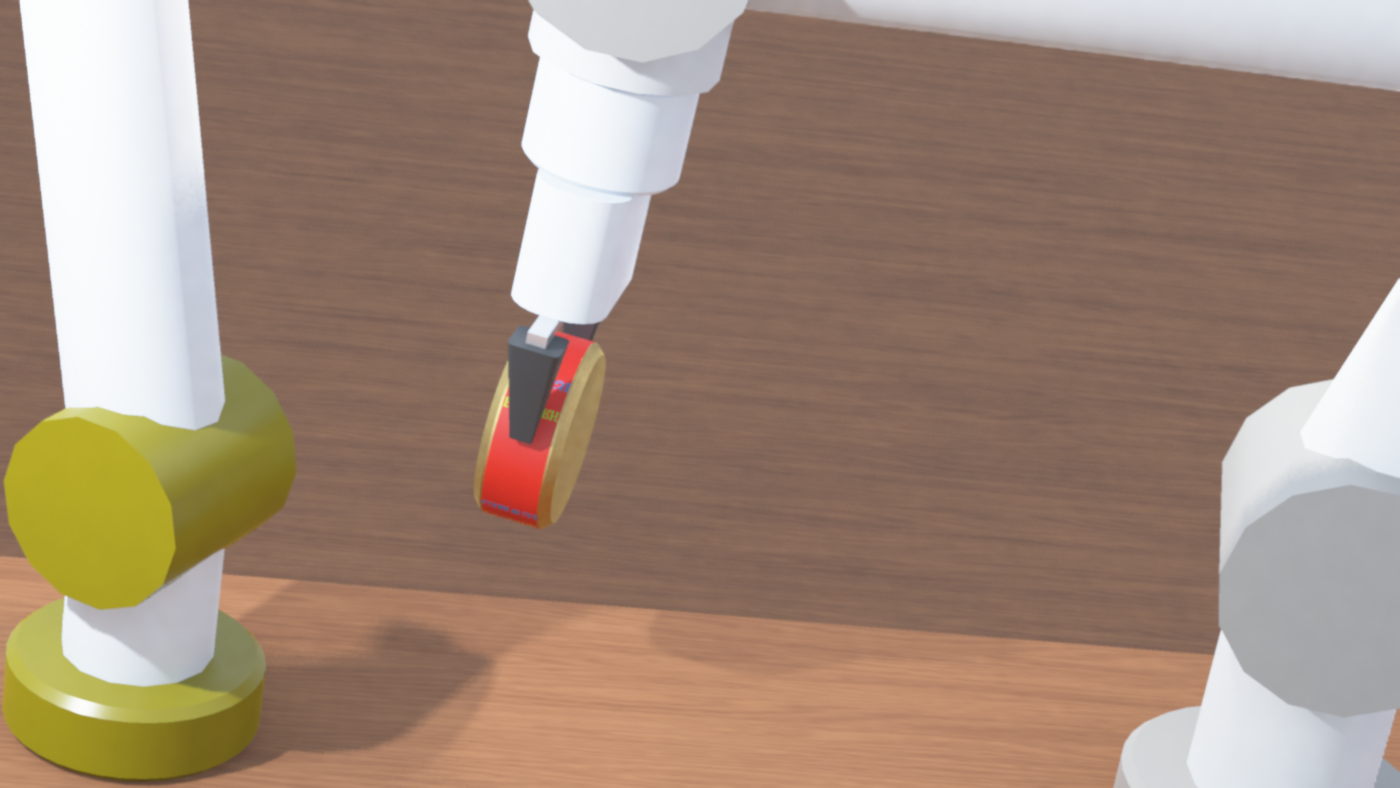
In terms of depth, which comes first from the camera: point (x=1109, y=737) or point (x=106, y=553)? Point (x=106, y=553)
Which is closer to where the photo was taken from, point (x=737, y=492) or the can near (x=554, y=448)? The can near (x=554, y=448)
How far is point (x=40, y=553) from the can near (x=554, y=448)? 0.22 m
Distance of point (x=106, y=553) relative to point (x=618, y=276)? 0.24 m
